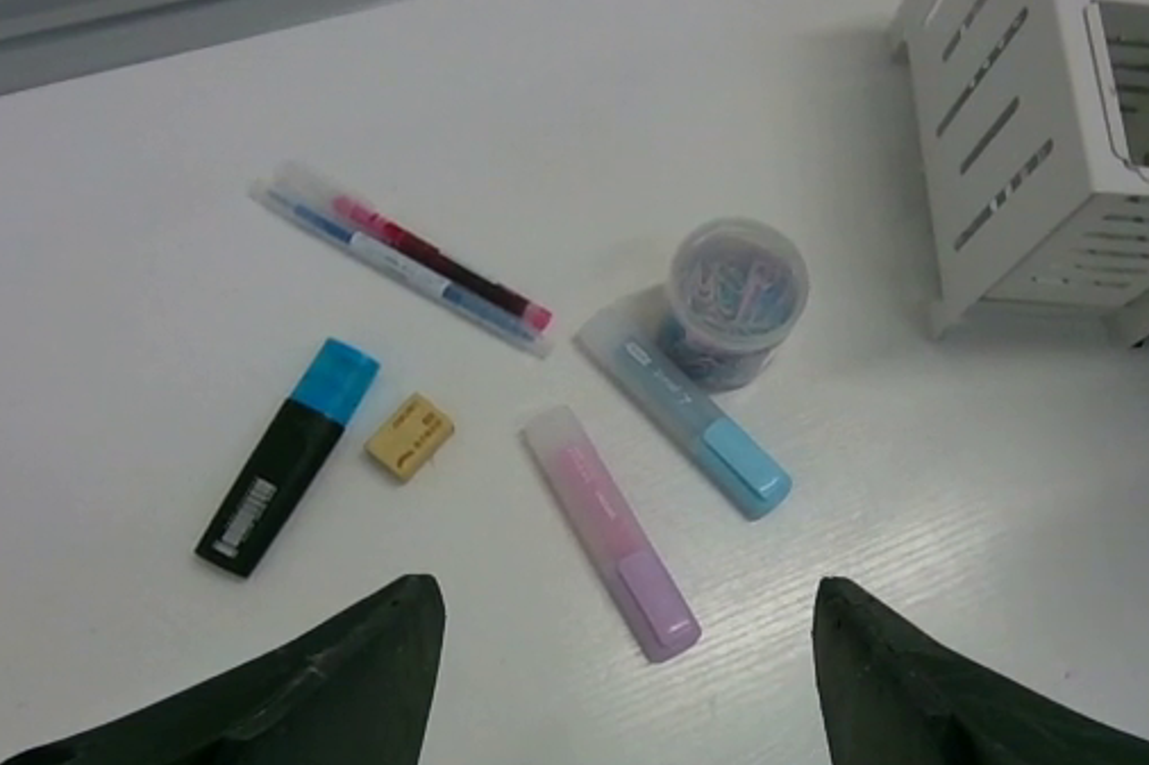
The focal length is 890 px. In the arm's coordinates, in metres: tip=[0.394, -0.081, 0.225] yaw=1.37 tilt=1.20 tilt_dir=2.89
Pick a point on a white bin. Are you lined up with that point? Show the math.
White bin: pixel (1122, 144)
Spot straight below the gripper: (567, 706)
Gap right in the picture ~ 0.190 m
Gap up in the picture ~ 0.190 m
Picture right, in the arm's axes = (cos(yaw), sin(yaw)) = (cos(1.37), sin(1.37)) = (0.199, 0.980)
Picture up, in the arm's axes = (-sin(yaw), cos(yaw)) = (-0.980, 0.199)
Move = gap right * picture right + gap up * picture up = 0.190 * (0.199, 0.980) + 0.190 * (-0.980, 0.199) = (-0.148, 0.224) m
Goal = tip + move = (0.394, -0.081) + (-0.148, 0.224) = (0.246, 0.143) m
Distance to move = sqrt((-0.148)**2 + 0.224**2) = 0.268 m
Lined up (within 0.02 m)? 0.268 >= 0.02, so no
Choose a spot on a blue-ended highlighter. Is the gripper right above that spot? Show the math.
Blue-ended highlighter: pixel (714, 441)
Spot straight below the gripper: (567, 706)
Gap right in the picture ~ 0.060 m
Gap up in the picture ~ 0.112 m
Picture right, in the arm's axes = (cos(yaw), sin(yaw)) = (cos(1.37), sin(1.37)) = (0.199, 0.980)
Picture up, in the arm's axes = (-sin(yaw), cos(yaw)) = (-0.980, 0.199)
Move = gap right * picture right + gap up * picture up = 0.060 * (0.199, 0.980) + 0.112 * (-0.980, 0.199) = (-0.098, 0.081) m
Goal = tip + move = (0.394, -0.081) + (-0.098, 0.081) = (0.296, 0.000) m
Distance to move = sqrt((-0.098)**2 + 0.081**2) = 0.127 m
Lined up (within 0.02 m)? 0.127 >= 0.02, so no
